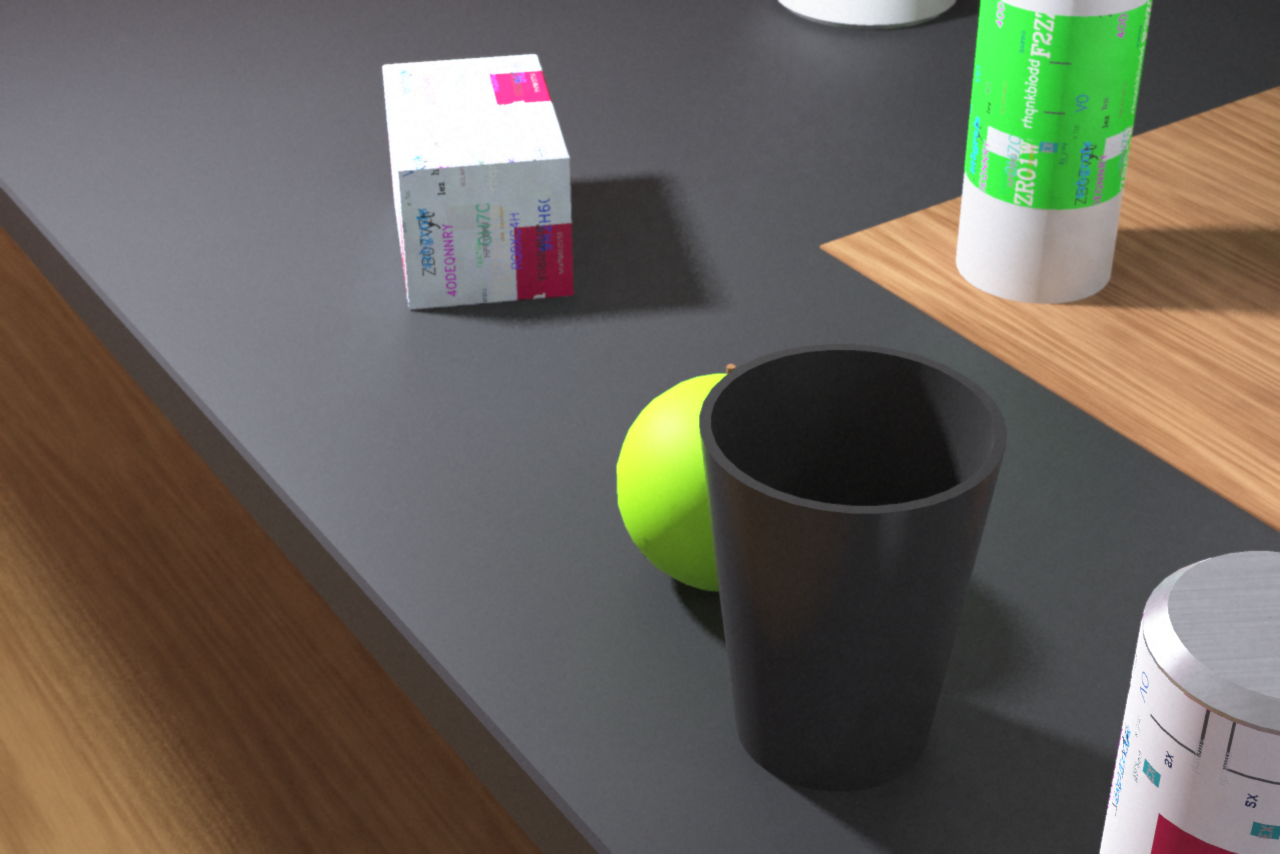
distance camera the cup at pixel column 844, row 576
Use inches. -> approximately 18.0 inches
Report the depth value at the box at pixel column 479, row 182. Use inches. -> approximately 27.6 inches
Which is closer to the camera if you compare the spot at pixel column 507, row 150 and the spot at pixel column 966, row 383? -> the spot at pixel column 966, row 383
